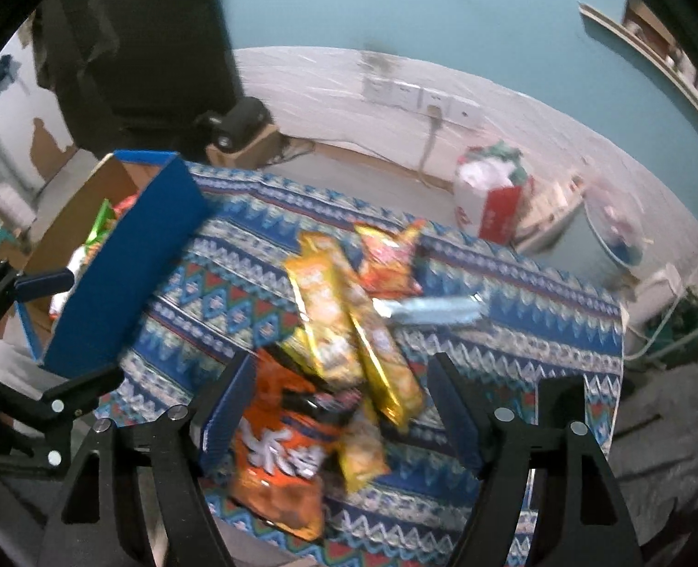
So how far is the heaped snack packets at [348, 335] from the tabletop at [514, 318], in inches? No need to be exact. 8 in
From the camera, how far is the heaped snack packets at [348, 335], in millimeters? 240 mm
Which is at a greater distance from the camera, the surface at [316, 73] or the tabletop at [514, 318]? The surface at [316, 73]
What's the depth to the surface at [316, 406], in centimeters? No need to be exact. 17 cm
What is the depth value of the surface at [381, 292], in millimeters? 292 mm
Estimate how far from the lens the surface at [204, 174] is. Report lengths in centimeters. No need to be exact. 40 cm
